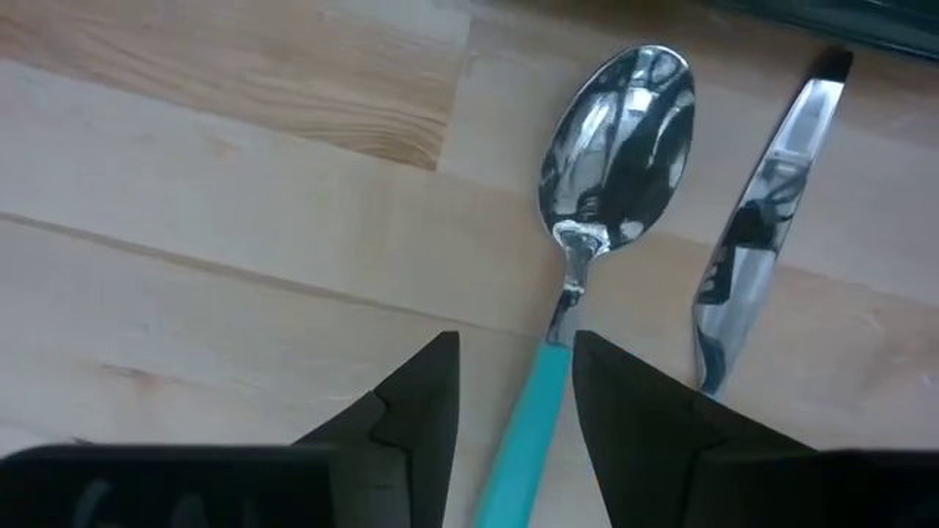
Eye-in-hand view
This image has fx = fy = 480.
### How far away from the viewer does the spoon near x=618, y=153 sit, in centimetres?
Maybe 12.5 centimetres.

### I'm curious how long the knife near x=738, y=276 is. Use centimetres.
10.1 centimetres.

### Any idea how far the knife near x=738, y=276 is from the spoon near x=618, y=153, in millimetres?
Just about 60 millimetres.

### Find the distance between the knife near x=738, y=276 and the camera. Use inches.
Around 5.8 inches.

